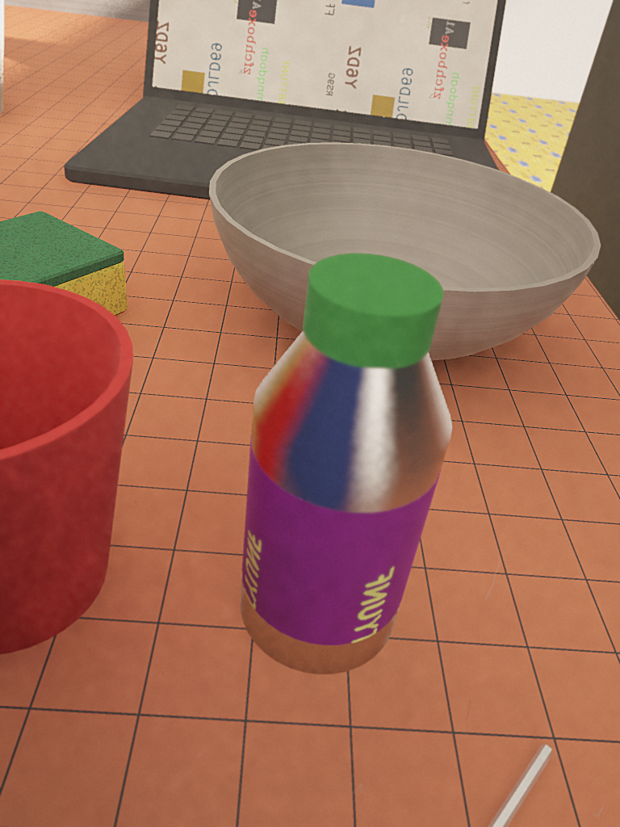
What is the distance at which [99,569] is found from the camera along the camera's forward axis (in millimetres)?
201

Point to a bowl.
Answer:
[407, 223]

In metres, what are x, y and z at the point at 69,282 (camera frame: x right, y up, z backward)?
(-0.112, 0.061, -0.311)

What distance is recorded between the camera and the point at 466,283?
0.395 metres

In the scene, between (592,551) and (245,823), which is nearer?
(245,823)

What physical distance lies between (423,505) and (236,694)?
0.078 meters

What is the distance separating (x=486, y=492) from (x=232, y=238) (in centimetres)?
15.4

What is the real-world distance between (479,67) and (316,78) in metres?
0.161

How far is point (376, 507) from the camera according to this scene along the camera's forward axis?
0.508 feet

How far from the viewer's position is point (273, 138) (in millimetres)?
587

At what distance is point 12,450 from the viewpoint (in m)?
0.139

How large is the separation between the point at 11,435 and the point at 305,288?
12.6 cm

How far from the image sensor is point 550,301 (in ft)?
0.936

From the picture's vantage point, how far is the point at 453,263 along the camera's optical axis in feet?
1.330

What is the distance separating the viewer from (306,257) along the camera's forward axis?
0.398 metres

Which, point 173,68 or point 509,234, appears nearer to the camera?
point 509,234

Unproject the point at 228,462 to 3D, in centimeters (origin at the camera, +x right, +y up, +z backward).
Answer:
(-3.3, -1.9, -26.5)

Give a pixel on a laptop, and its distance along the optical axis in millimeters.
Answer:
(298, 86), 657 millimeters

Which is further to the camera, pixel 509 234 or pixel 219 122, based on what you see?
pixel 219 122
